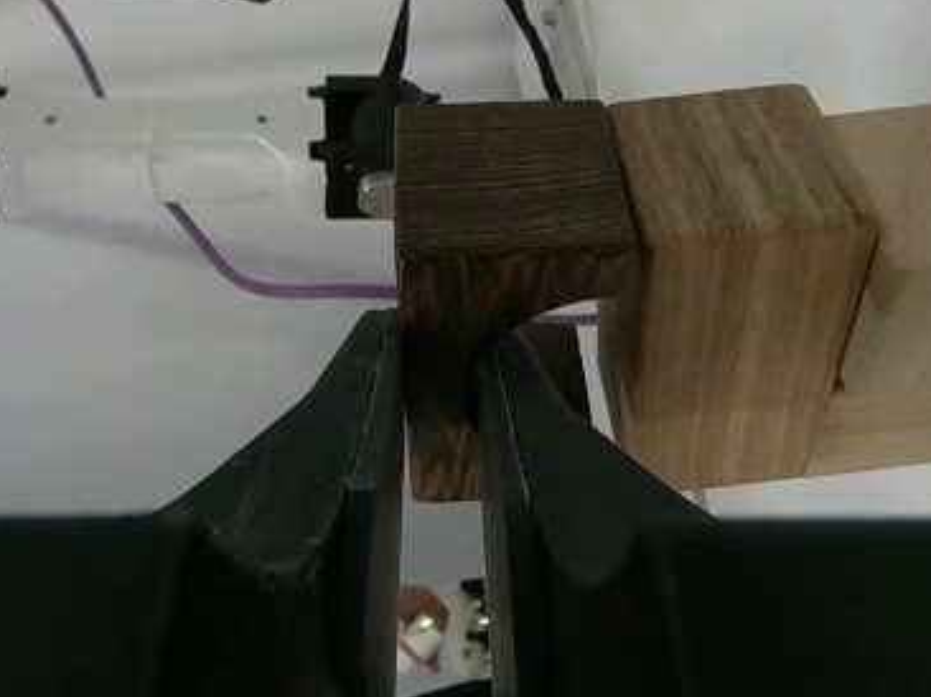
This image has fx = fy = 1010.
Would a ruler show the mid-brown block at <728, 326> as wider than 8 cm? no
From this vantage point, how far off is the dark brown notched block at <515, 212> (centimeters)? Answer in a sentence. The dark brown notched block at <515, 212> appears at a camera distance of 12.4 cm.
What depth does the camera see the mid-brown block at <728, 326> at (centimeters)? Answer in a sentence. From the lens, the mid-brown block at <728, 326> is about 13.1 cm away.
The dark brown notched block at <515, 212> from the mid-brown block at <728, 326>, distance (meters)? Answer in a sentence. The direct distance between the dark brown notched block at <515, 212> and the mid-brown block at <728, 326> works out to 0.033 m.
